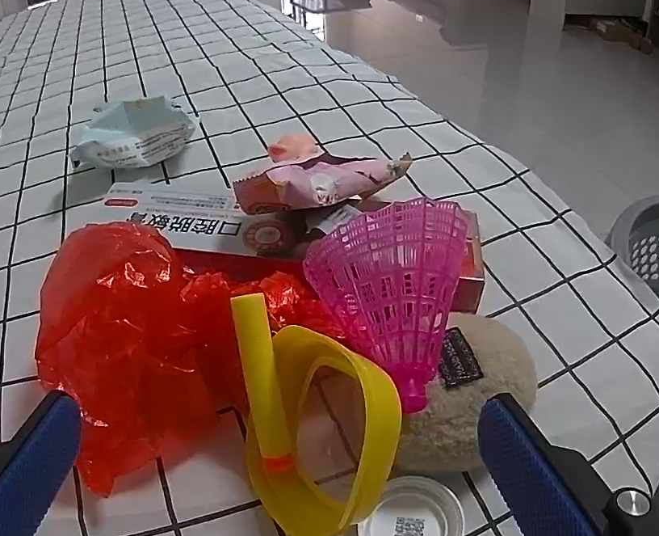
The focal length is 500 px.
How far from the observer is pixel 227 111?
40.7 cm

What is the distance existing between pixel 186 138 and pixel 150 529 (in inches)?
10.33

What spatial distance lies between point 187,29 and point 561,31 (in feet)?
10.847

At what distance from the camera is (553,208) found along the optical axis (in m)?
0.312

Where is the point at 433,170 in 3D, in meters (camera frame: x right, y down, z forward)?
(0.074, -0.069, 0.342)

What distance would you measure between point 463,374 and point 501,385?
0.016 metres

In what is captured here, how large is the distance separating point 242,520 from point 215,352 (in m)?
0.069

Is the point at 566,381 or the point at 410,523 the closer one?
the point at 410,523

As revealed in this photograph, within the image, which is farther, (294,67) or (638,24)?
(638,24)

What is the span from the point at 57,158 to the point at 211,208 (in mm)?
204

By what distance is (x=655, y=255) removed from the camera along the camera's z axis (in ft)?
1.332

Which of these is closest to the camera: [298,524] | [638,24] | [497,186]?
[298,524]

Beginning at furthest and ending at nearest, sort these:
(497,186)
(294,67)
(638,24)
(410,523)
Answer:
(638,24), (294,67), (497,186), (410,523)

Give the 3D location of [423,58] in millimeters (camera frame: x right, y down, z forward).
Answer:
(511, -1086, 2403)

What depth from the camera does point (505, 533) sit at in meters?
0.170

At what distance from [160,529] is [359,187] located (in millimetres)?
190

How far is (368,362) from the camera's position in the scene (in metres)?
0.157

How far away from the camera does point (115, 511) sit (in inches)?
6.76

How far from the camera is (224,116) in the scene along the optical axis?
0.399 m

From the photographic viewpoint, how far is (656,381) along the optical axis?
216mm

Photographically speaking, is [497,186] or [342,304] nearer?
[342,304]

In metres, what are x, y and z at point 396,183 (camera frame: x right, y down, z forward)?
(0.045, -0.057, 0.330)

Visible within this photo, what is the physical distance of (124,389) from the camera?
0.168 m
